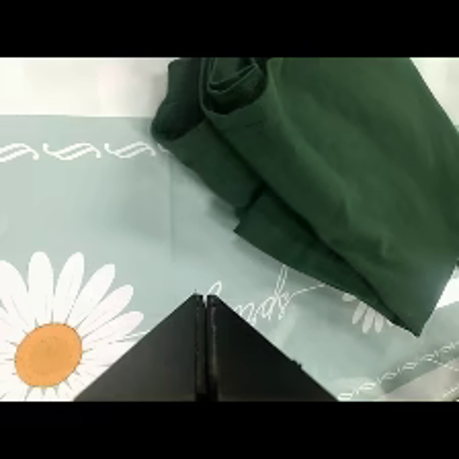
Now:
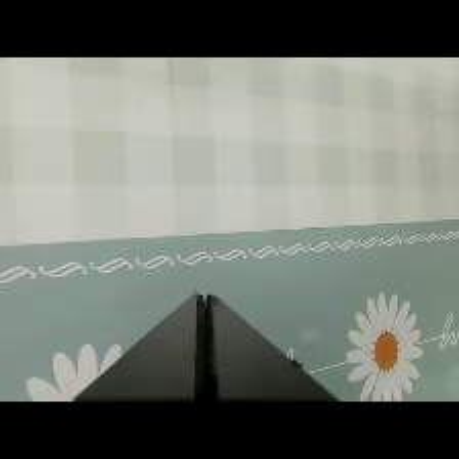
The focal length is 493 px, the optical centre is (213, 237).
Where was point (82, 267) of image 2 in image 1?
[33, 150]
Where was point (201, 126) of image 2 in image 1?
out of view
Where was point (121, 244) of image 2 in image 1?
[86, 124]
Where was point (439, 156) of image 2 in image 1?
out of view
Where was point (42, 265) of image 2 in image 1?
out of view
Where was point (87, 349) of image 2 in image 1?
[39, 257]
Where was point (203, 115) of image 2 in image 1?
out of view
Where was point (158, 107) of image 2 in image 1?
out of view
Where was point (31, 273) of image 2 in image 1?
out of view
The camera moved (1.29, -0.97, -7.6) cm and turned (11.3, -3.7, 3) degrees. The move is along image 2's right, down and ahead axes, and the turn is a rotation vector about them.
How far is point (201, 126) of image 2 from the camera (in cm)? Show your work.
Match in image 1: out of view, so can't triangulate
Depth by eye ≈ 39.4 cm
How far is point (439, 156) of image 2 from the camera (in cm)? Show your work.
Match in image 1: out of view, so can't triangulate
Depth by eye ≈ 56.6 cm
